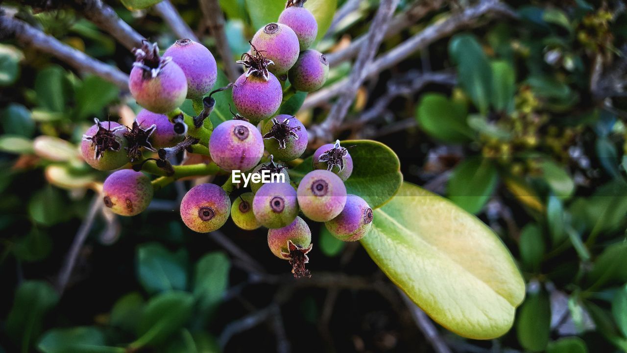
**Question:** the berry with dried calyx near (x=256, y=89) vs pixel (x=505, y=300), which is further away
**Answer:** Pixel (x=505, y=300).

**Question:** What depth does the camera see the purple berry near (x=156, y=80) at? A rough figure will do. Spell it out.
**Answer:** Nine centimetres.

**Question:** Work out how far pixel (x=295, y=244) is from the camera's viewpoint. A rough figure will do. Spell it out.
**Answer:** Eleven centimetres.

**Question:** Distance of the berry with dried calyx near (x=256, y=89) relative to the purple berry near (x=156, y=80)? A rough figure will do. Spell it out.
**Answer:** Two centimetres.

**Question:** Give me the depth of pixel (x=483, y=237). A rough figure will do. Spell it out.
**Answer:** Thirteen centimetres.

**Question:** Given 9.7 centimetres, is pixel (x=409, y=264) nearer the camera than that? True or false?
**Answer:** False.

